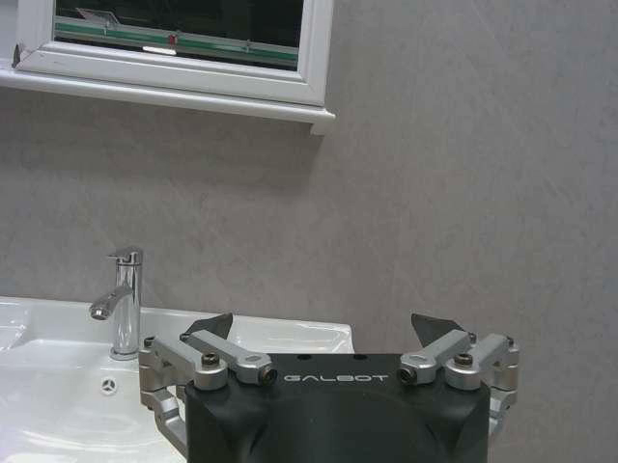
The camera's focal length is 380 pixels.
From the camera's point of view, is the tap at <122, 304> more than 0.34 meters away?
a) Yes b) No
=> a
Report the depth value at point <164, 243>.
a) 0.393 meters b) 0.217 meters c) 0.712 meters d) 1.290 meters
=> c
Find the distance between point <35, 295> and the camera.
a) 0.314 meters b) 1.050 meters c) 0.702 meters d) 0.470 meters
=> c
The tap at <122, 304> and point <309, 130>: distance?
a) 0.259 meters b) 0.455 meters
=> b
